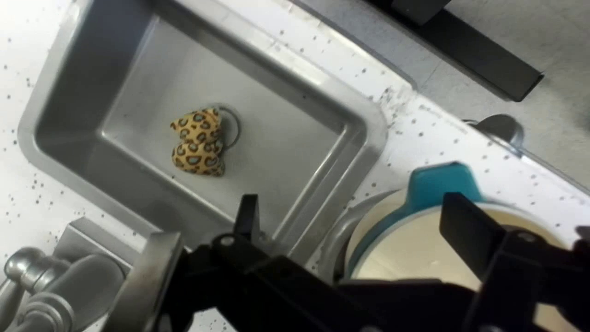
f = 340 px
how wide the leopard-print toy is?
roughly 39 millimetres
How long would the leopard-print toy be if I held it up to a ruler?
roughly 58 millimetres
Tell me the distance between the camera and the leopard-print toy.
roughly 298 millimetres
